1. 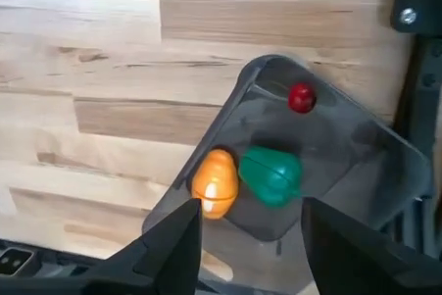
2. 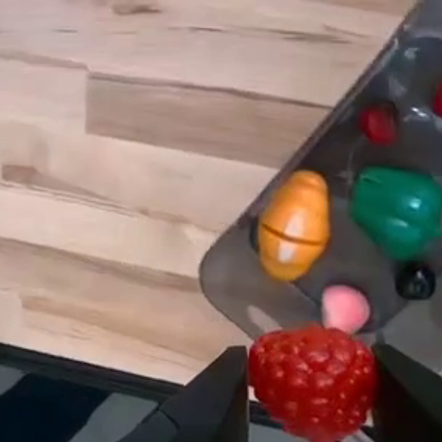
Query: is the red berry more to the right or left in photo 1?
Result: Right
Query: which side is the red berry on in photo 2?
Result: Right
